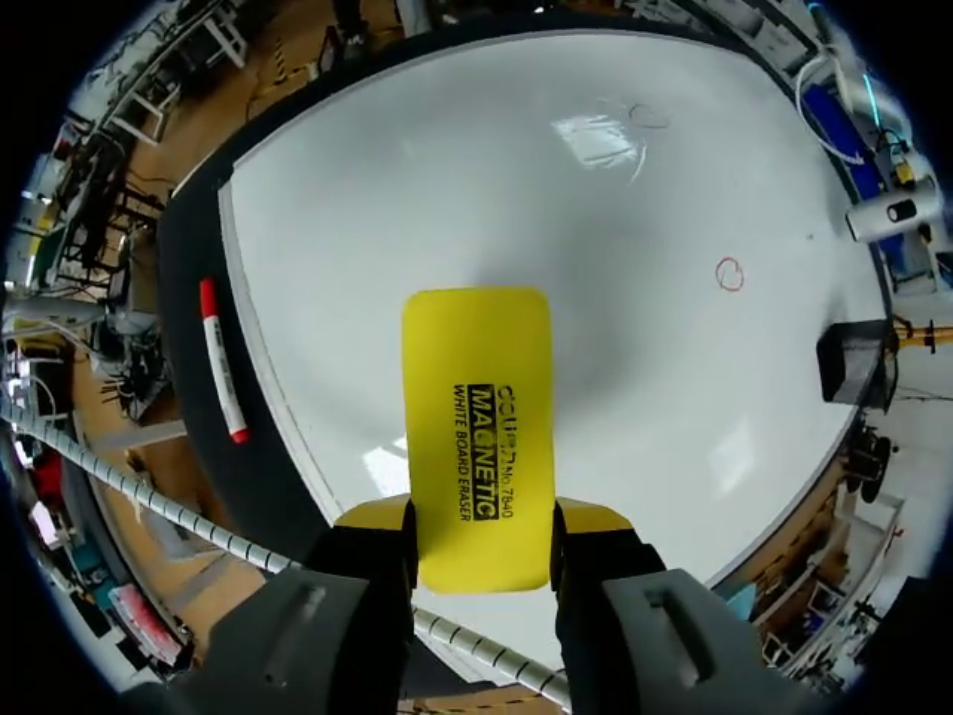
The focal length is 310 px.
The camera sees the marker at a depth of 186 mm.
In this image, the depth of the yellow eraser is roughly 91 mm.
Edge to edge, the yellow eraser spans 42 mm.
